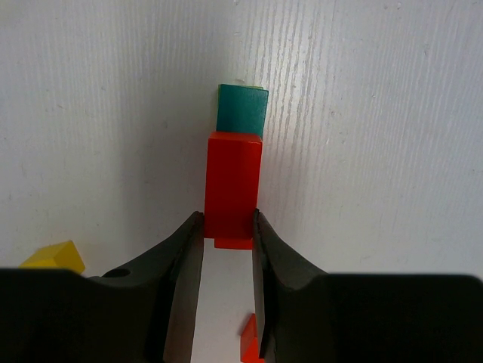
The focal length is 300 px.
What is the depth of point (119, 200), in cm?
20.5
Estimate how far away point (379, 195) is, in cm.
20.8
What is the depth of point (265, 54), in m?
0.18
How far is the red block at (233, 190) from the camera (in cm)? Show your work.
Physical size: about 2.4 cm
Edges: (206, 188), (257, 192)
Size in the image = sqrt((257 - 206)^2 + (192 - 188)^2) = 51 px
Depth = focal length * physical size / size in the image = 300 * 2.4 / 51 = 14.1 cm
